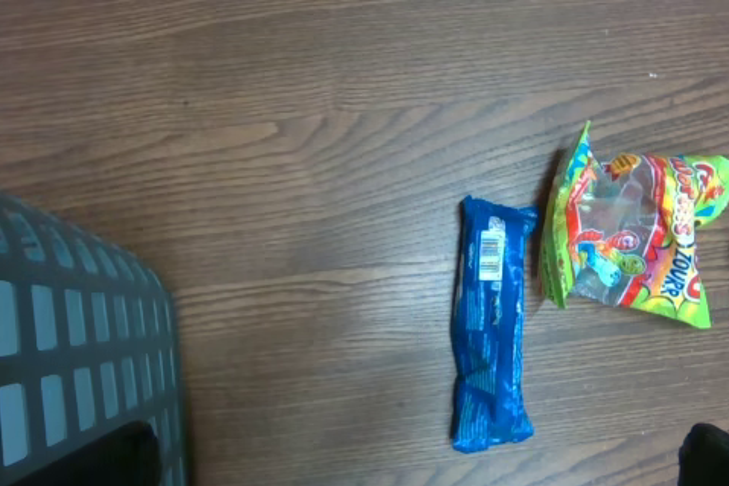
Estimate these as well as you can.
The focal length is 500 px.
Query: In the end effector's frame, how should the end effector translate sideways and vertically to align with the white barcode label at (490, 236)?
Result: 2.2 in to the right; 2.4 in down
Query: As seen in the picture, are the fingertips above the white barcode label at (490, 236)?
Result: no
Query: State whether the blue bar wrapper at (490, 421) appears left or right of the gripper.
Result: right
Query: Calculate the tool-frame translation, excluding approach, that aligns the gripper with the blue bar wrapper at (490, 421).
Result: 2.2 in to the right; 7.0 in down
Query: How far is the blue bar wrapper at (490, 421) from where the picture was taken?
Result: 13.9 in
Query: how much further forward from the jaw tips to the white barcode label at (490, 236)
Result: 10.5 in
